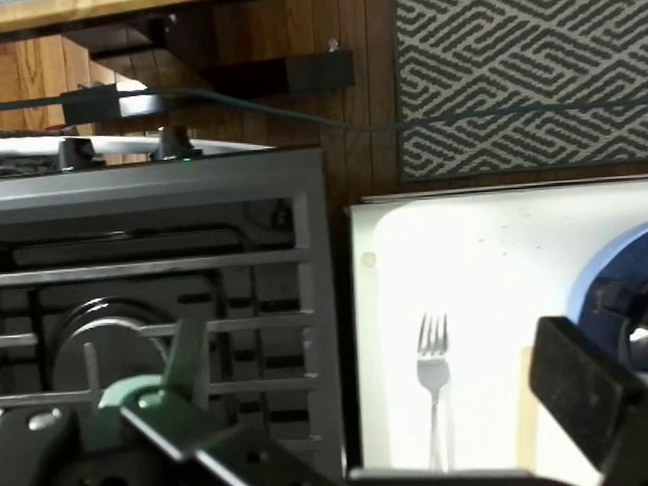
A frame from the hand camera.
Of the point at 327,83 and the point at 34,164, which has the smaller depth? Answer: The point at 34,164
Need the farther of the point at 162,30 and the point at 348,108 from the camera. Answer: The point at 348,108
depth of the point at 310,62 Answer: 1.36 metres
